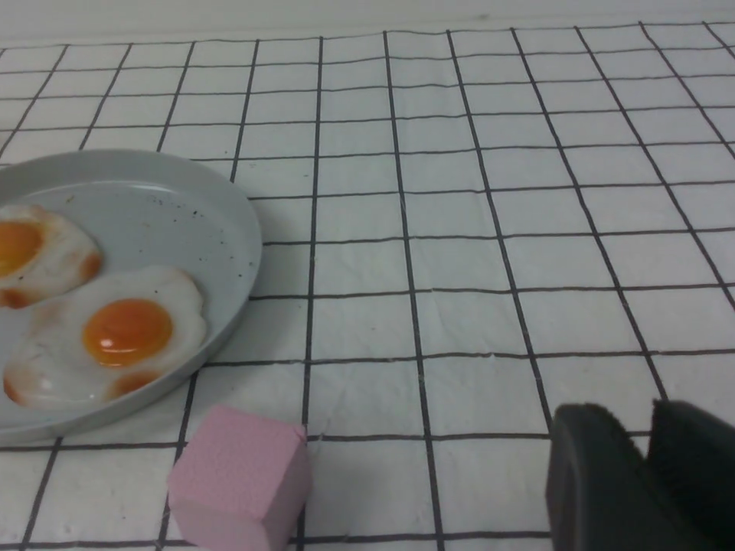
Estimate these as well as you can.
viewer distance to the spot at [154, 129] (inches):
17.1
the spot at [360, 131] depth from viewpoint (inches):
17.0
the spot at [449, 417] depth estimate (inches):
10.8
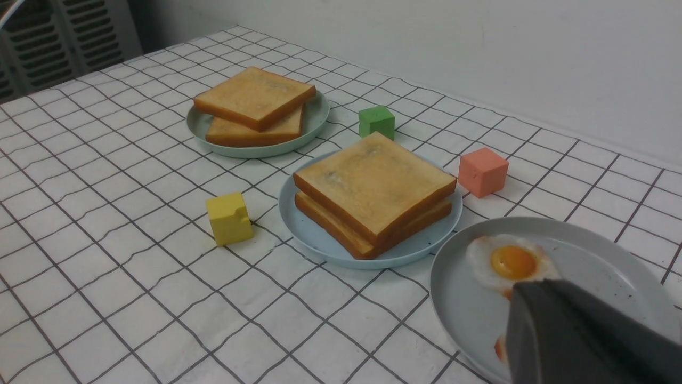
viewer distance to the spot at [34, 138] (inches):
25.3
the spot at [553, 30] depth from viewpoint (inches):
22.5
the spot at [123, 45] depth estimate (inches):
47.5
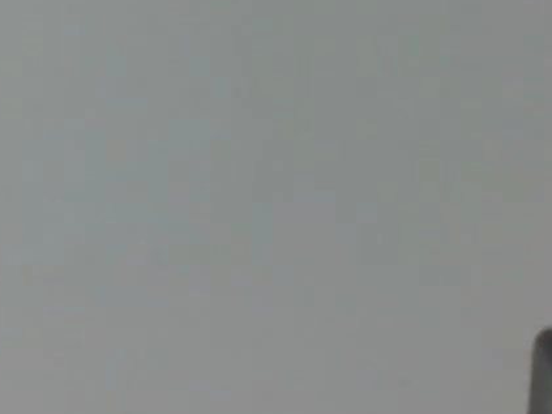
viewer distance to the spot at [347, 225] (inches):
21.4
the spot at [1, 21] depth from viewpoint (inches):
21.7
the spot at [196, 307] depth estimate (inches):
22.2
